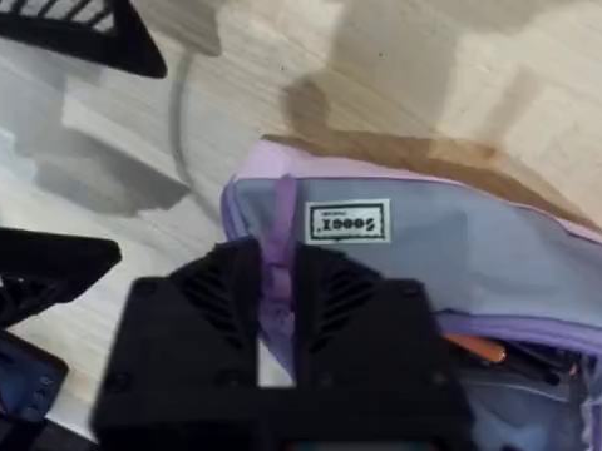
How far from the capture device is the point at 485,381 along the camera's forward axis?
0.246 metres

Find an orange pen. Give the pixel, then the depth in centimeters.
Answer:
(480, 347), 24.0 centimeters

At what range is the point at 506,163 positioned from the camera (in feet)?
0.811

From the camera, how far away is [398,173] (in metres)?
0.225

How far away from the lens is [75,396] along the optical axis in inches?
14.06

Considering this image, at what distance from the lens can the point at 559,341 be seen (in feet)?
0.622

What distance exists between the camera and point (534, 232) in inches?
8.82

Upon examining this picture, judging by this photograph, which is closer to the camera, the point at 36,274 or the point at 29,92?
the point at 36,274

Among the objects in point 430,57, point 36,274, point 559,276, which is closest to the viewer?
point 36,274

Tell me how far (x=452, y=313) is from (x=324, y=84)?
12.8 centimetres

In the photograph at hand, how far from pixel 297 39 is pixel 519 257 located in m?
0.149

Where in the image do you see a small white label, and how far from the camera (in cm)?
[348, 222], 22.2 cm

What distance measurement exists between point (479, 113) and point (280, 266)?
0.129 meters

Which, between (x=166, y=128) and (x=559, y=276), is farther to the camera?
(x=166, y=128)

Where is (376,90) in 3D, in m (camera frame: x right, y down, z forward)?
(0.038, -0.069, 0.236)

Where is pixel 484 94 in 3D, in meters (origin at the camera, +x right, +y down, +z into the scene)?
(0.091, -0.065, 0.233)

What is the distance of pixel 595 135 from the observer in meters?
0.238

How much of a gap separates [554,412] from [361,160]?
0.161 metres

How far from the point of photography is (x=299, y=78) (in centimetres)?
23.6

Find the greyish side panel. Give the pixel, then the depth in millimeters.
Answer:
(469, 271), 216 millimeters
